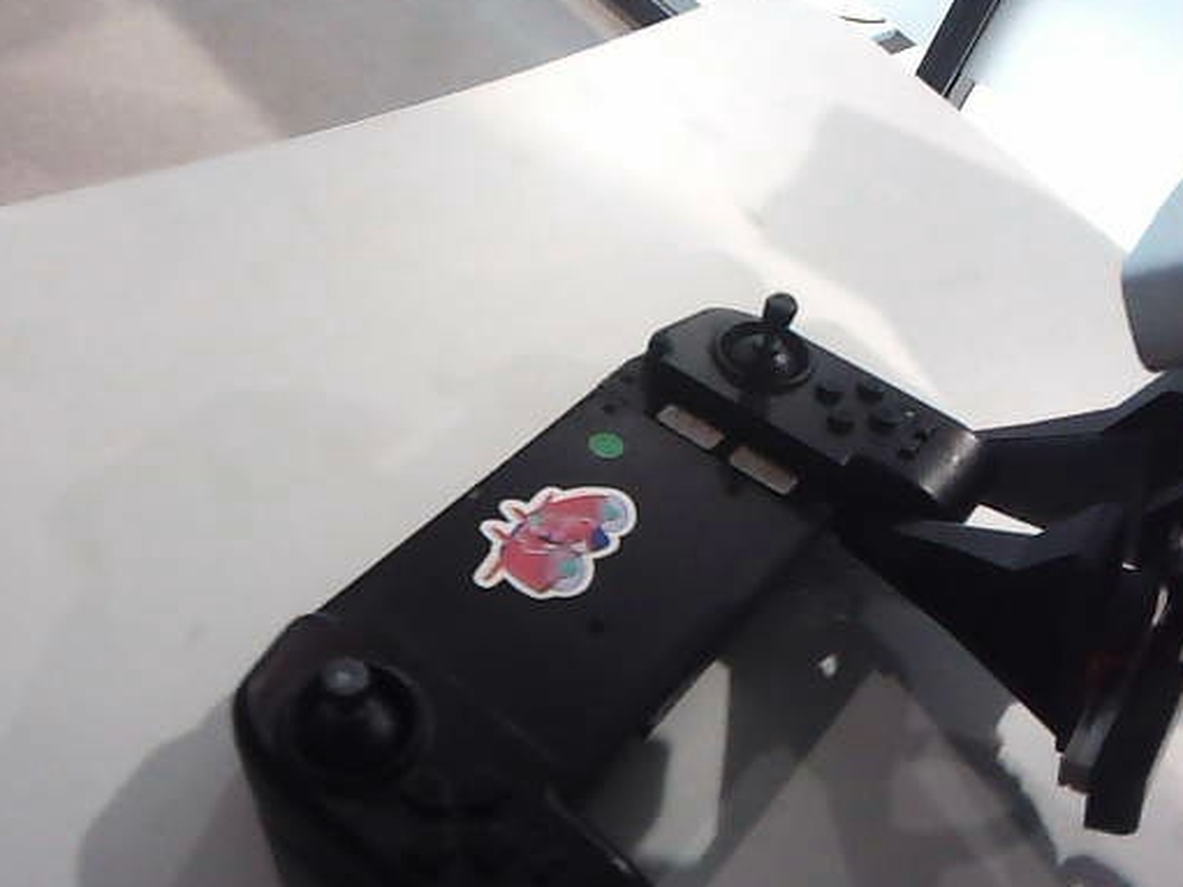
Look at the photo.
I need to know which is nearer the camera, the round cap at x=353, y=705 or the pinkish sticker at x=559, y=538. round cap
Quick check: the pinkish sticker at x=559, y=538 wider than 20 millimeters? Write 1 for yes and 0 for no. 1
